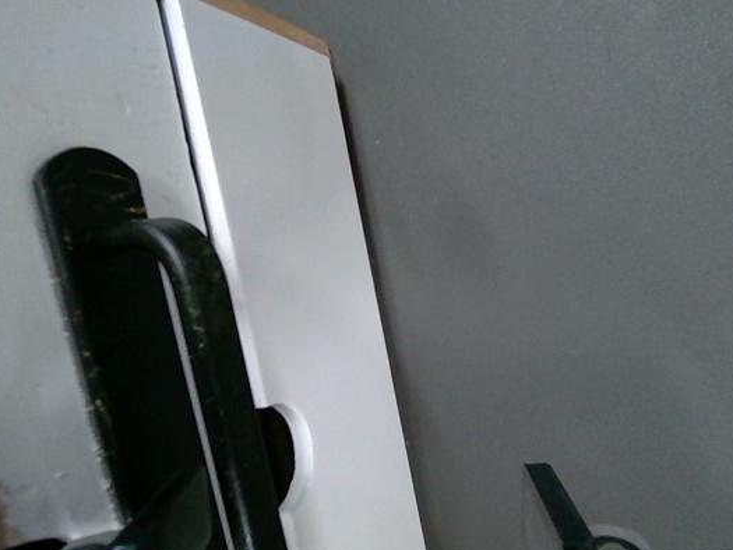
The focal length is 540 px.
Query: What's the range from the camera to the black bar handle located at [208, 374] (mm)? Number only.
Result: 132
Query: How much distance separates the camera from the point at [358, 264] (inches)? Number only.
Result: 11
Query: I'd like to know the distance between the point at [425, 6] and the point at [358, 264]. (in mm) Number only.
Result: 127
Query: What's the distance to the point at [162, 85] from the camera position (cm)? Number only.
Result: 17
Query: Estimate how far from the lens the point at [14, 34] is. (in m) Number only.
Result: 0.14
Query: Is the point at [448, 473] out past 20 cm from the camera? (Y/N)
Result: Y
